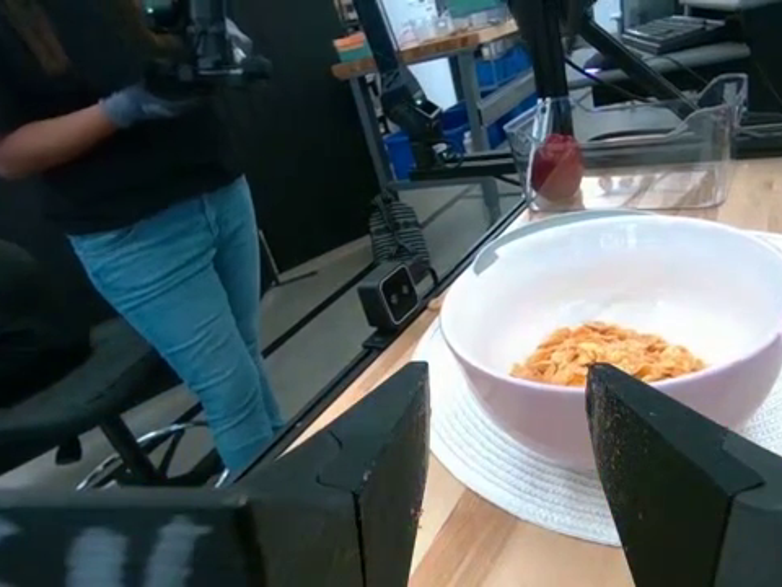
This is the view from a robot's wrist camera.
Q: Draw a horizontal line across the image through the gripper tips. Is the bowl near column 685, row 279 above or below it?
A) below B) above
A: B
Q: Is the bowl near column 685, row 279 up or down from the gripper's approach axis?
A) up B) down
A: B
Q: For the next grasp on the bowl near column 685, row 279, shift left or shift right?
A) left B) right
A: B
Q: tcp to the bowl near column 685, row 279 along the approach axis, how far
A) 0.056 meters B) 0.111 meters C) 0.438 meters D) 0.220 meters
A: D
